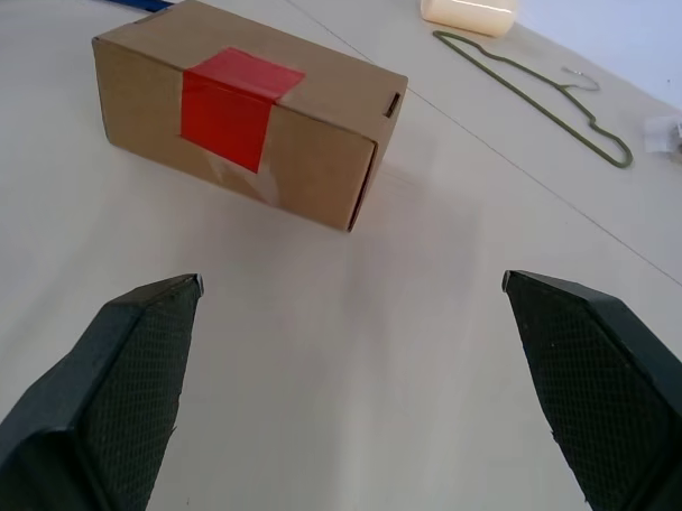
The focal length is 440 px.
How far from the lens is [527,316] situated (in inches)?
3.75

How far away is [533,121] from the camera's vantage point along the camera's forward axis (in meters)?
0.448

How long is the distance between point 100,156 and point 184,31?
0.082m

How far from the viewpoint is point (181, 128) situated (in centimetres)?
22.1

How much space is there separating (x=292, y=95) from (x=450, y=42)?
41.8 cm

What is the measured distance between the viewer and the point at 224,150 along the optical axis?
0.223m

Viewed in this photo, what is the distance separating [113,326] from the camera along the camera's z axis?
2.70 inches

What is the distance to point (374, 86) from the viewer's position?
0.238m

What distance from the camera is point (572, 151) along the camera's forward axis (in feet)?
1.377

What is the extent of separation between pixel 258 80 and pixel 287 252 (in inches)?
3.39

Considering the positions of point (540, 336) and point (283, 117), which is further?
point (283, 117)

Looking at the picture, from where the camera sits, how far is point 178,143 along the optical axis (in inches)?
8.93

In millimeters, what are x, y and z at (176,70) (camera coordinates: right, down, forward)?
(-76, -85, 202)

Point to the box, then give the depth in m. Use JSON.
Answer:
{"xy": [248, 109], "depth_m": 0.206}

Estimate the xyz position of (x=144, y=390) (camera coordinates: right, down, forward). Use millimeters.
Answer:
(-32, 22, 70)

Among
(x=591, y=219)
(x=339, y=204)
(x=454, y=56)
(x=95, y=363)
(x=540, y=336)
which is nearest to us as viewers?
(x=95, y=363)

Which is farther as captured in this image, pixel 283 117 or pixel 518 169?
pixel 518 169

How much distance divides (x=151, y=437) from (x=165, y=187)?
0.622 ft
